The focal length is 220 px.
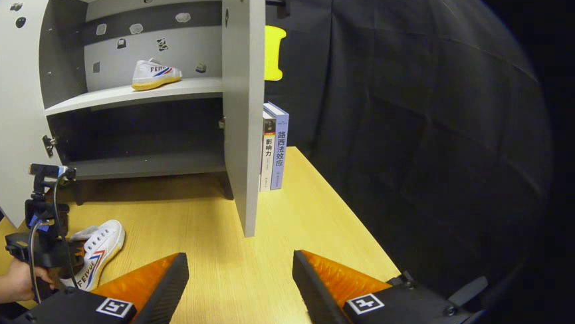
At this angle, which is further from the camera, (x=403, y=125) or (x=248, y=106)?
(x=403, y=125)

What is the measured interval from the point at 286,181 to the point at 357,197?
19.06 inches

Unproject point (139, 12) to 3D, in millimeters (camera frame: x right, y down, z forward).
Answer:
(-418, -554, 379)

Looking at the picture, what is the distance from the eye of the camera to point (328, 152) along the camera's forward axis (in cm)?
115.9

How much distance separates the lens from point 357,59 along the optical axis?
33.04 inches

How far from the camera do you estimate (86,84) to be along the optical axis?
41.8cm

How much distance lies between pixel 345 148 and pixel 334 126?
14.1 centimetres

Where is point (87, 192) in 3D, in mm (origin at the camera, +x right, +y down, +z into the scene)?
(-641, 120, 451)

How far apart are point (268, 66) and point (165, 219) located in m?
0.809

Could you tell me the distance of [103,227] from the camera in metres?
0.317

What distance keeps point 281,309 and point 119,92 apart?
2.056 feet

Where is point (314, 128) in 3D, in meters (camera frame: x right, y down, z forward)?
(0.162, -0.217, 1.194)

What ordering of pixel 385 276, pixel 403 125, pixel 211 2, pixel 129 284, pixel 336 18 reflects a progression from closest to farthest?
pixel 129 284 → pixel 385 276 → pixel 211 2 → pixel 403 125 → pixel 336 18

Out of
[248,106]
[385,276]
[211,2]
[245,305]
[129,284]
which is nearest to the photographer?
[129,284]

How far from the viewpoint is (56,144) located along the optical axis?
0.303 m

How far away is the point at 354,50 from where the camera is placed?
2.732 ft

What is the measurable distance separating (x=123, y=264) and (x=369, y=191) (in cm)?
95.8

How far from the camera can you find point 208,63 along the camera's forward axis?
0.577 meters

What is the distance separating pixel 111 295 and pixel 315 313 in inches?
4.29

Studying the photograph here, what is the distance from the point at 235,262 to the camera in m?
0.384

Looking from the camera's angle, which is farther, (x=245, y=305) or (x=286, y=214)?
(x=286, y=214)

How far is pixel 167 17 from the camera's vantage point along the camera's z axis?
1.424 feet
